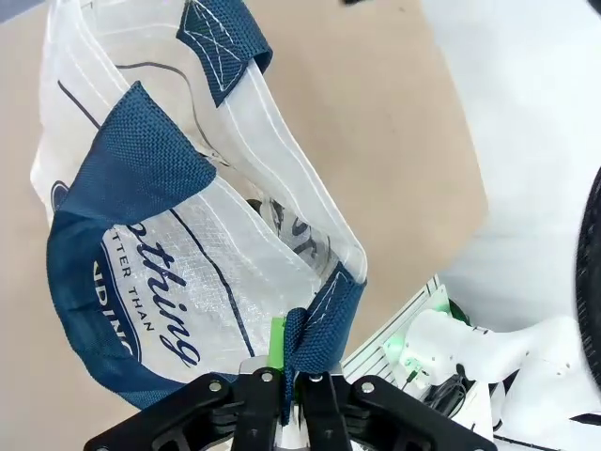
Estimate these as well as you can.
- The spot at pixel (313, 355) is how far from the camera?
Options: 20 centimeters | 11 centimeters
- 11 centimeters
- Estimate the camera's range to the spot at pixel (450, 138).
Options: 99 centimeters | 55 centimeters
- 55 centimeters
- Distance from camera to the spot at pixel (470, 190): does it exceed 140 centimeters?
Options: Yes | No
- No
- Checking: how far is the spot at pixel (530, 370) from my camera right now?
Options: 82 centimeters | 27 centimeters | 47 centimeters | 144 centimeters
- 47 centimeters
- How far away does the spot at pixel (559, 65) sit from the point where this was shot?
Options: 28 centimeters | 48 centimeters
- 48 centimeters
- Between the spot at pixel (62, 415) and the spot at pixel (439, 432), what's closest to the camera?
Options: the spot at pixel (439, 432) | the spot at pixel (62, 415)
- the spot at pixel (439, 432)
- Q: distance between the spot at pixel (559, 65) and the spot at pixel (62, 415)?
Options: 28 centimeters | 98 centimeters | 53 centimeters | 15 centimeters
- 98 centimeters
